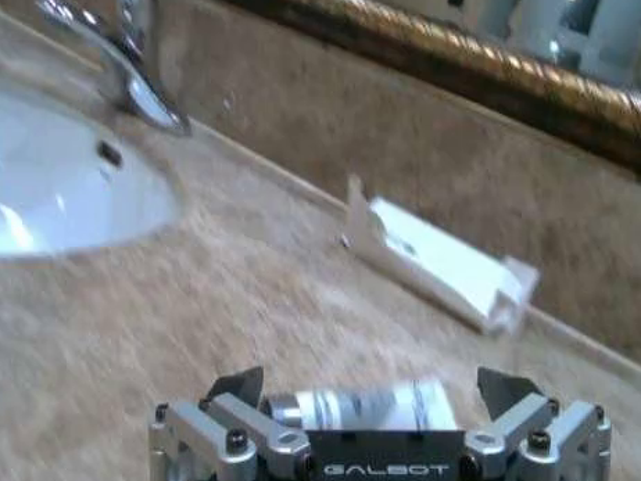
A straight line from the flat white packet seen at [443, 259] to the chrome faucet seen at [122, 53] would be 40.4 cm long.
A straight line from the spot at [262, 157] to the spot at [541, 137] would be 33.4 cm long.
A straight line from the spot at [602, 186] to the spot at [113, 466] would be 43.5 cm long.
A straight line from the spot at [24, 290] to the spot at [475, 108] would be 40.4 cm long.
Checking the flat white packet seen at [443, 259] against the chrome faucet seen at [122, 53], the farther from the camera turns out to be the chrome faucet.
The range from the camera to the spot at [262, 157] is 59.2 cm.
